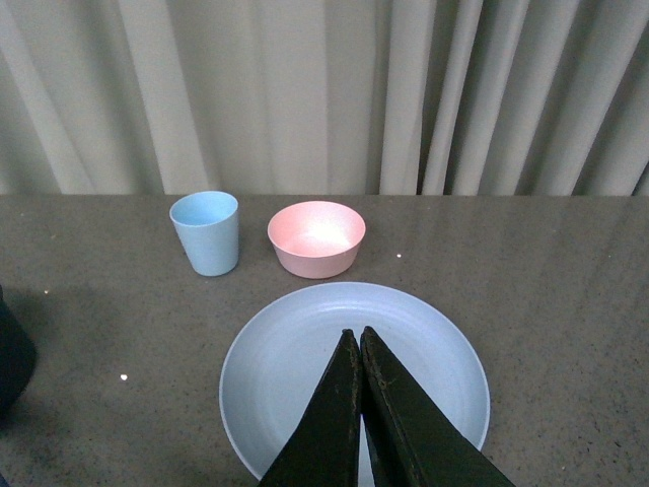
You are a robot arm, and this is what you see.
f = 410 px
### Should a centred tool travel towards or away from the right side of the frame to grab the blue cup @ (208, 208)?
away from

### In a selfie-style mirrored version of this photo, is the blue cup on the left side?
no

